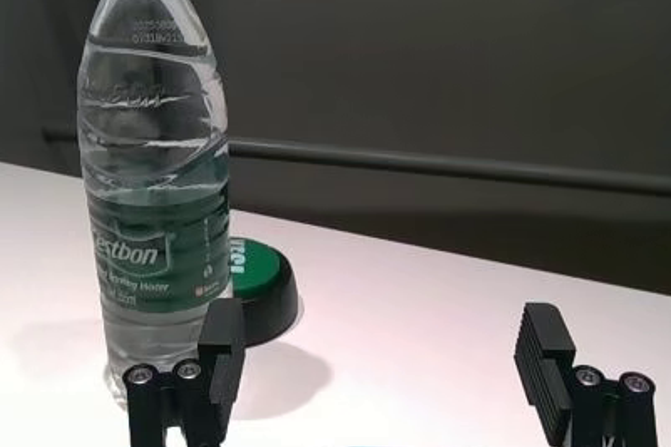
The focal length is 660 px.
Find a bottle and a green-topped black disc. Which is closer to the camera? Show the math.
Bottle: pixel (151, 89), depth ≈ 24.5 cm
Green-topped black disc: pixel (261, 273), depth ≈ 38.8 cm
Compare the depths: 24.5 < 38.8
Closer to the camera: bottle
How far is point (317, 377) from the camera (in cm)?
35.9
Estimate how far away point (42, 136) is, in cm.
76.4
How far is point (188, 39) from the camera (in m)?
0.249
